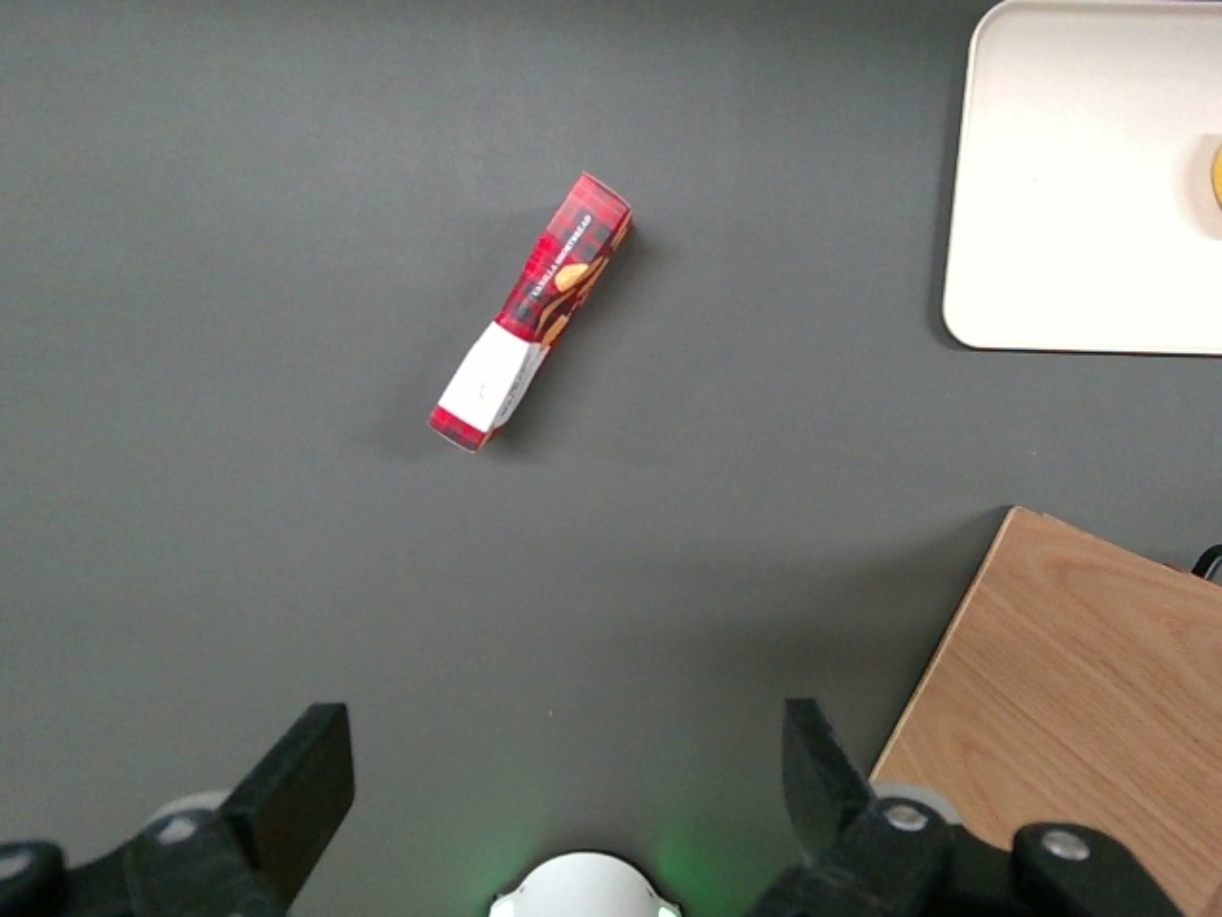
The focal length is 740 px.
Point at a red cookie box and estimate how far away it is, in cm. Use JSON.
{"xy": [535, 310], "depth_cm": 50.3}
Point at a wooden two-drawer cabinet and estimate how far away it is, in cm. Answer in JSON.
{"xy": [1070, 707], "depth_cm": 48.9}
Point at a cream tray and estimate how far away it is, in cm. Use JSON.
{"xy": [1089, 172], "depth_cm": 59.2}
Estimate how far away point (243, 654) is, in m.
0.655
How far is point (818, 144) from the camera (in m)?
0.584
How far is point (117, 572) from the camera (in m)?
0.640
